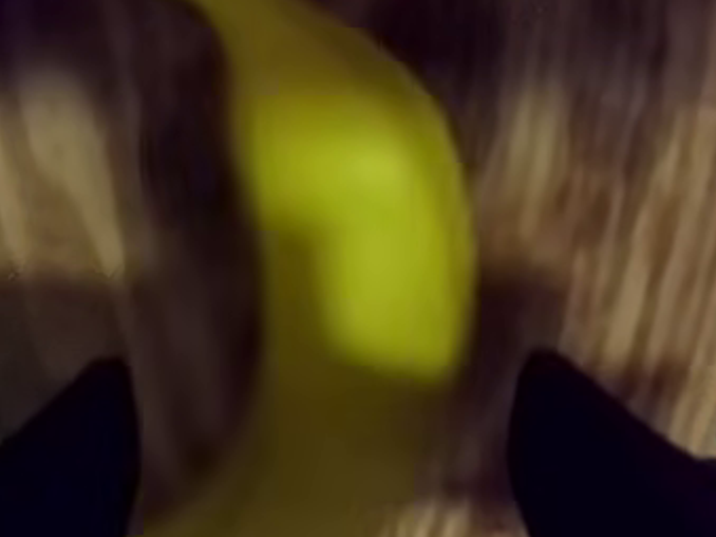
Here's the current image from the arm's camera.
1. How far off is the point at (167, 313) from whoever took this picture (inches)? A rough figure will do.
approximately 6 inches
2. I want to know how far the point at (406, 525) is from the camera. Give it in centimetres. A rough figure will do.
approximately 19 centimetres
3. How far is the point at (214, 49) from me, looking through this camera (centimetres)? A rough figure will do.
approximately 14 centimetres
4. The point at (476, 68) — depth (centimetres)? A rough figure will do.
approximately 15 centimetres
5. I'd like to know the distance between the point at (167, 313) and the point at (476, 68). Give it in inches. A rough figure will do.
approximately 3 inches
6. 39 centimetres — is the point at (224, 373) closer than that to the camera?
yes
